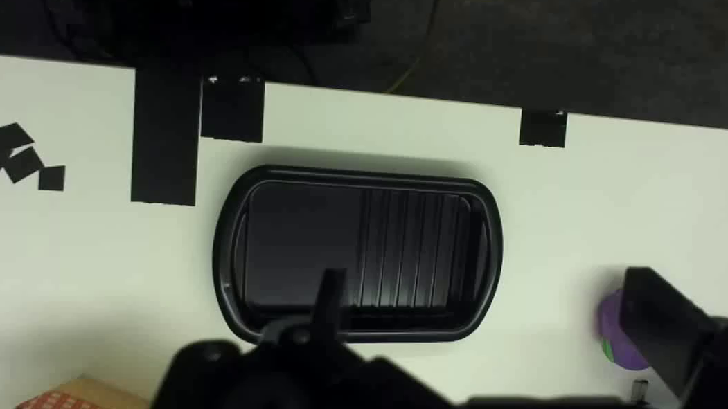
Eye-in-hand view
1. How much distance lies between point column 352, row 304 and point column 186, row 353, point to point?
A. 4 inches
B. 15 inches
C. 8 inches
D. 28 inches
B
2. How much distance lies between point column 504, row 391 and point column 218, row 53, point to point?
A. 60 inches
B. 36 inches
C. 102 inches
B
3. How much distance lies between point column 181, row 178 and point column 515, row 300, point to point?
A. 13 inches
B. 8 inches
A
4. Point column 181, row 178: less than 30 inches from camera?
A. Yes
B. No
A
5. Between point column 186, row 353 and point column 504, row 391, which is further from where the shot was taken?
A. point column 186, row 353
B. point column 504, row 391
B
6. How far is point column 515, row 300 from where the picture was taken?
A. 42 inches
B. 20 inches
B
